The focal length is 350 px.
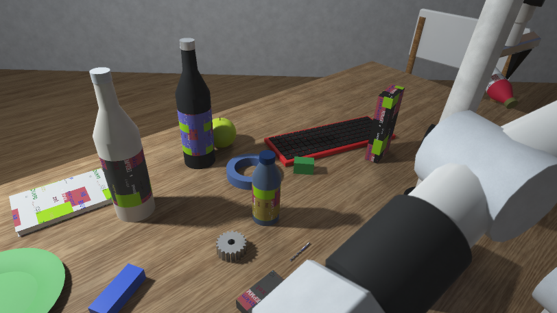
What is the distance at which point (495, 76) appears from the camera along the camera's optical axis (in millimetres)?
960

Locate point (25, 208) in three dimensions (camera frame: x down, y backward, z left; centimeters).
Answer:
(10.5, -70.2, 50.6)

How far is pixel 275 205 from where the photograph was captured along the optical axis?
68.3 centimetres

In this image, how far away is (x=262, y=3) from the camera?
106.87 inches

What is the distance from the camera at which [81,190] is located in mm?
755

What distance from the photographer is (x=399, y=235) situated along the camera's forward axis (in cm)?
22.8

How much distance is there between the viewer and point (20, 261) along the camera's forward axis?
0.602 metres

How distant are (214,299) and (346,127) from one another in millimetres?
631

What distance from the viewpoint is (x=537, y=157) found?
23.7cm

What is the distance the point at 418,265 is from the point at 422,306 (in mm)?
26

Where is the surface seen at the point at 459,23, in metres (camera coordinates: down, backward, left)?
(-0.538, -1.405, -0.731)

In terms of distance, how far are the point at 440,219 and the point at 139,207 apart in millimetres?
598

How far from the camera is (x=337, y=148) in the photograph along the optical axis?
36.55 inches

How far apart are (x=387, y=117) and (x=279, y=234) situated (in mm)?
383

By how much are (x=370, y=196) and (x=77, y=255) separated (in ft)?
1.978

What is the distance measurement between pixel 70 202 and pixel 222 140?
0.360m

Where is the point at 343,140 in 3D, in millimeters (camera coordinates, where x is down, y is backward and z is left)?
(-43, -959, -179)

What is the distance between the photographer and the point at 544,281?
410 mm
